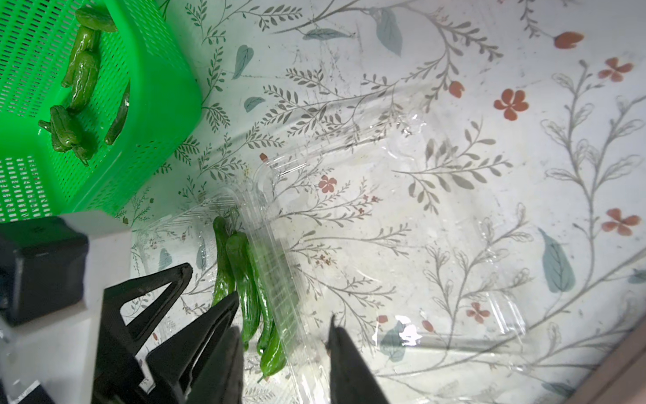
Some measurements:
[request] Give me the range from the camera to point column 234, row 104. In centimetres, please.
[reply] I'd estimate 26.9 centimetres.
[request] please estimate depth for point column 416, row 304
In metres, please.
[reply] Estimated at 0.229 metres.
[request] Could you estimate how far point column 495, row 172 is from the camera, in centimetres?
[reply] About 20.0 centimetres.
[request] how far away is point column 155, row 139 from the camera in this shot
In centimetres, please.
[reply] Around 23.5 centimetres.
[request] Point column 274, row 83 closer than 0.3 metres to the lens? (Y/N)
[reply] Y
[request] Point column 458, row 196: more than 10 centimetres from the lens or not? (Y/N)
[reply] Y
